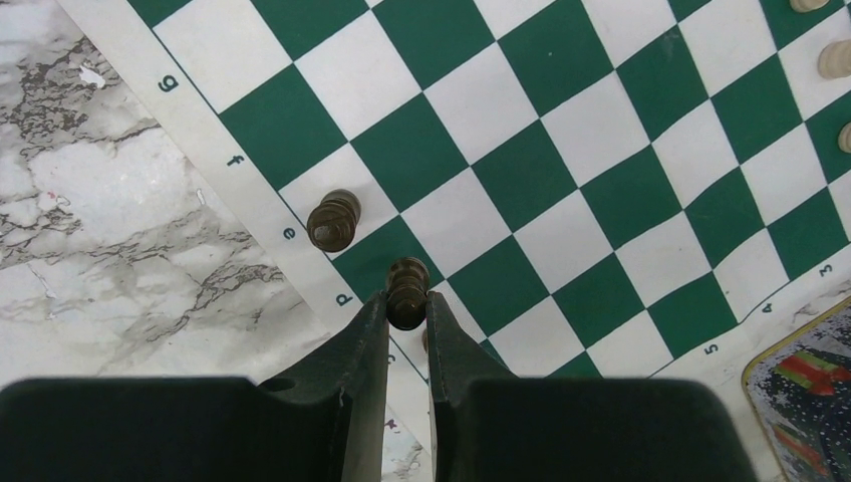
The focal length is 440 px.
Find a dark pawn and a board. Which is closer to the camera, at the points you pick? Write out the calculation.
Dark pawn: at (335, 216), depth: about 14.1 cm
Board: at (580, 150), depth: about 19.5 cm
Depths: 14.1 < 19.5
Closer: dark pawn
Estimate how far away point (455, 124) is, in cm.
18.5
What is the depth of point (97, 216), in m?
0.176
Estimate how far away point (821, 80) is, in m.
0.204
